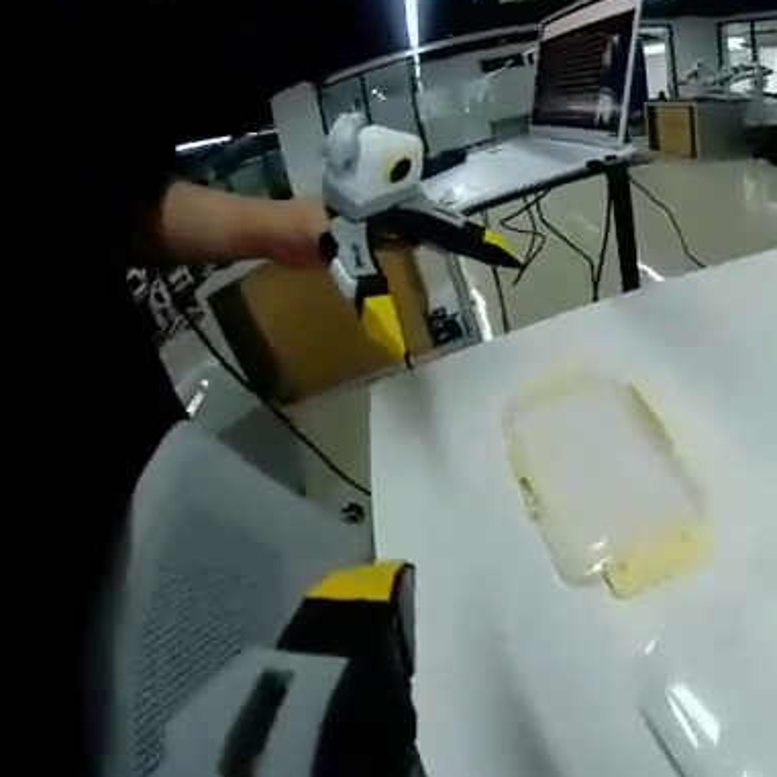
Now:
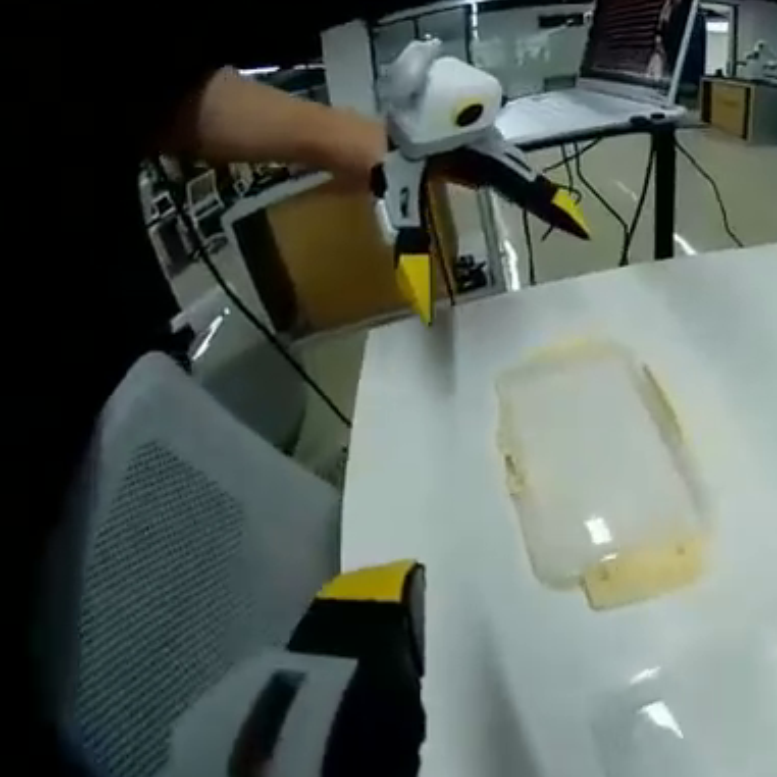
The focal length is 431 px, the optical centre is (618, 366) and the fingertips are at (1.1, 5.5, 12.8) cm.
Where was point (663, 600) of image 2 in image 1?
[676, 581]
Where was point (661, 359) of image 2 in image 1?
[645, 379]
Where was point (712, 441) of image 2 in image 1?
[701, 444]
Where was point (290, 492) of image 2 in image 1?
[320, 536]
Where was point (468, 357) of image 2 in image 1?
[467, 400]
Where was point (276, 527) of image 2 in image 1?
[315, 567]
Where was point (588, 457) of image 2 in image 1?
[592, 472]
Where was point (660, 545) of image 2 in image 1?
[667, 536]
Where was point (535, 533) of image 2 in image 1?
[556, 542]
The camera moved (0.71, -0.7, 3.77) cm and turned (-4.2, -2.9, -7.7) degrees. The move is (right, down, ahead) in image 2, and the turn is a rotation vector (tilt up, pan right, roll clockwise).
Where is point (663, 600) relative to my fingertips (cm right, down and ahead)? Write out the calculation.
Match in image 1: (676, 581)
Lens distortion: large, but it has little effect on this depth
With the camera's turn undone = (676, 581) rotated by (4.2, 2.9, 7.7) degrees = (669, 551)
Shift in y = 551 - 600 = -49 px
Pixels from centre = 551 - 366 = 185 px
Depth = (focal length · move down - pixels from centre · move ahead) / shift = (431 · (-0.7) - 185 · 3.77) / (-49) = (-301.7 - 697.45) / (-49) = -999.15 / (-49) = 20.4 cm
Right of the camera ≈ 2.4 cm
Down from the camera ≈ 12.4 cm
Offset = (right, down, depth) - fingertips = (2.4, 12.4, 20.4) - (1.1, 5.5, 12.8) = (1.3, 6.9, 7.6) cm
Between the fingers? no
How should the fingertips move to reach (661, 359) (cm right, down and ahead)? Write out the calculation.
Match in image 1: (645, 379)
Lens distortion: small
With the camera's turn undone = (645, 379) rotated by (4.2, 2.9, 7.7) degrees = (667, 352)
Shift in y = 352 - 359 = -7 px, too small to triangulate
Depth ≈ 33.8 cm
Right of the camera = (x - centre x) · depth / focal length = (661 - 618) · 33.8 / 431 = 3.4 cm
Down from the camera = (y - centre y) · depth / focal length = (359 - 366) · 33.8 / 431 = -0.5 cm
Offset = (right, down, depth) - fingertips = (3.4, -0.5, 33.8) - (1.1, 5.5, 12.8) = (2.3, -6.0, 21.0) cm
Between the fingers? no
